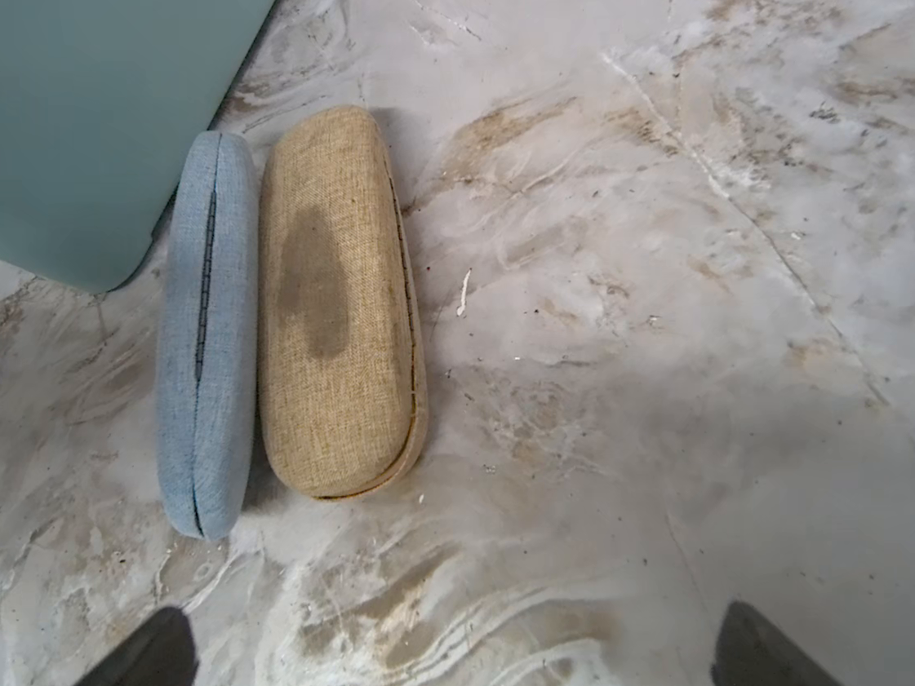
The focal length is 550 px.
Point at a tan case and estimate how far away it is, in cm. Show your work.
Pixel: (335, 311)
Edges: (320, 112), (350, 496)
Size in pixels = sqrt((350 - 320)^2 + (496 - 112)^2) = 385 px
Actual size: about 15.4 cm
Distance = focal length * actual size / size in pixels = 550 * 15.4 / 385 = 22.0 cm
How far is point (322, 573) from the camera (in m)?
0.20
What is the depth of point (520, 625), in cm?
17.5
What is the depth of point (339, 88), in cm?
29.4
